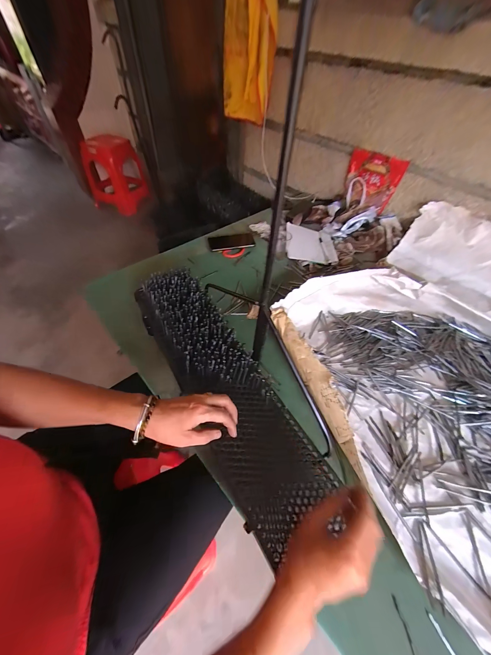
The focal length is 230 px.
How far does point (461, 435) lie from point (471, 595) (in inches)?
9.79

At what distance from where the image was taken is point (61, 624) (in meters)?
0.223

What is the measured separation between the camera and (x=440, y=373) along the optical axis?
57.2 cm

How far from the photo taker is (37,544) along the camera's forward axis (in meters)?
0.234

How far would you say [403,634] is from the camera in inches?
12.69

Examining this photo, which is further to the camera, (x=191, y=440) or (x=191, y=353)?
(x=191, y=353)

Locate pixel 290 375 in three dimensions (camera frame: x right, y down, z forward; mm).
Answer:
(101, 108, 528)

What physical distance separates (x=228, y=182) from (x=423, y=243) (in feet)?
3.155

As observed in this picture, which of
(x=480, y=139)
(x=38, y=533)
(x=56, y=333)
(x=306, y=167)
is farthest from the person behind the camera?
(x=56, y=333)

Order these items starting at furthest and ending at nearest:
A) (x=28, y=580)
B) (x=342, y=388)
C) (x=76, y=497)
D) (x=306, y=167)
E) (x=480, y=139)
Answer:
1. (x=306, y=167)
2. (x=480, y=139)
3. (x=342, y=388)
4. (x=76, y=497)
5. (x=28, y=580)

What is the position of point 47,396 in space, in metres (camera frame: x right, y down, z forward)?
(-0.252, 0.088, 0.297)

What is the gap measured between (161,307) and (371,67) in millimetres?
1024

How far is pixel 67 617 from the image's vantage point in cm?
23.4

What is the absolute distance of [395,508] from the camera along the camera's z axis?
0.399 m

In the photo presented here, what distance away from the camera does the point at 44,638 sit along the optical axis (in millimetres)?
201

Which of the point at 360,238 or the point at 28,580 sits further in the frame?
the point at 360,238

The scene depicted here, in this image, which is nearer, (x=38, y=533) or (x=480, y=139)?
(x=38, y=533)

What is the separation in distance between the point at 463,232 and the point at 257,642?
44.32 inches

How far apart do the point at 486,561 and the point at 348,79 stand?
1.280 m

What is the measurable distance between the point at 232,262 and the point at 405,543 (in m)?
0.764

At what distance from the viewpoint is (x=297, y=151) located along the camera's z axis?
3.389ft

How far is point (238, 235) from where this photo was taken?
2.781 ft

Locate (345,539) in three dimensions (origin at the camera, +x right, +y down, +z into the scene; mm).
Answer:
(102, 216, 238)
